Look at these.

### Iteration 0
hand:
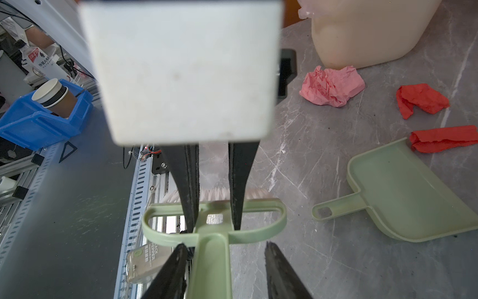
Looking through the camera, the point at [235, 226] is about 12.2 centimetres away.

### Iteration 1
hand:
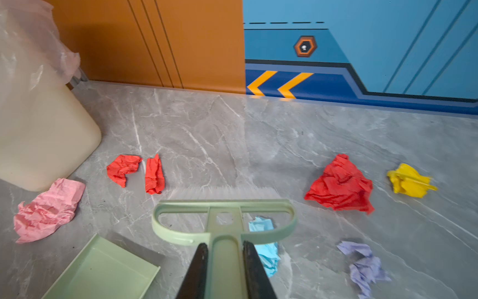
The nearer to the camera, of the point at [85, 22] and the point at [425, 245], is the point at [425, 245].

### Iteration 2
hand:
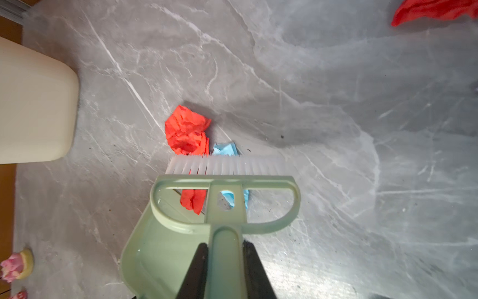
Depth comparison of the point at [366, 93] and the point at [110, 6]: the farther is the point at [110, 6].

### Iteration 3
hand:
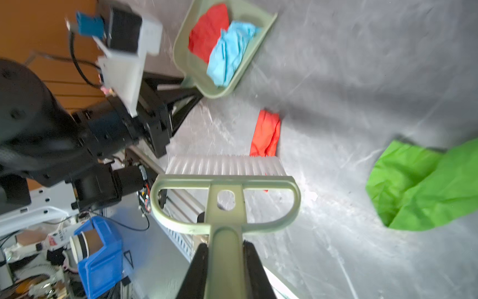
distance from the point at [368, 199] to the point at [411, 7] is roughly 14.9 centimetres

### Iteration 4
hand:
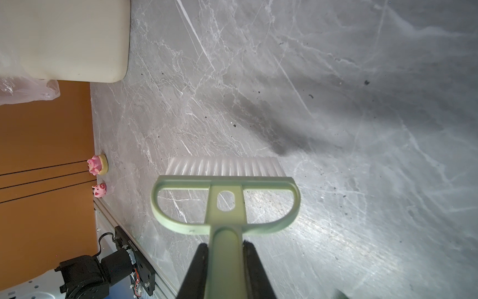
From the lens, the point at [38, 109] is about 46.1 centimetres away.
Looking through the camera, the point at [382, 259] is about 15.5 centimetres away.
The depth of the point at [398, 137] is 13.9 centimetres.
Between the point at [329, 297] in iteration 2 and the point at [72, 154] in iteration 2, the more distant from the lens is the point at [72, 154] in iteration 2.
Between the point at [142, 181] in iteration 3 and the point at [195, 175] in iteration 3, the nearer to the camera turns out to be the point at [195, 175] in iteration 3.
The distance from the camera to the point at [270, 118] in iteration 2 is 20.6 centimetres.
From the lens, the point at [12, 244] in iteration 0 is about 41.1 centimetres away.
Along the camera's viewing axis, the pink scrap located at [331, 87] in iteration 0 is 38.1 centimetres out.
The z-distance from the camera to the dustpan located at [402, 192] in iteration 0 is 28.6 centimetres.
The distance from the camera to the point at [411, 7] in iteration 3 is 14.8 centimetres.
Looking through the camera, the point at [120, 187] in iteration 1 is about 36.2 centimetres away.
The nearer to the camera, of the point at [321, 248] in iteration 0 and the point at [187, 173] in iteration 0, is the point at [187, 173] in iteration 0.
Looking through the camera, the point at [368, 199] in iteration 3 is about 18.5 centimetres away.
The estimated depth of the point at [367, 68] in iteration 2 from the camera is 17.6 centimetres.
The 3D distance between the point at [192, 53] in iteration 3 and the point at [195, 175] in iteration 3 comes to 21.8 centimetres.
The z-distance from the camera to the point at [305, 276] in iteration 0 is 26.2 centimetres.
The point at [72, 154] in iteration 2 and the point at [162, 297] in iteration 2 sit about 30.5 centimetres from each other.
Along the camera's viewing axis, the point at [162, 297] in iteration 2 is 22.6 centimetres out.
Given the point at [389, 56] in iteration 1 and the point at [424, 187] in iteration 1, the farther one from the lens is the point at [389, 56] in iteration 1.
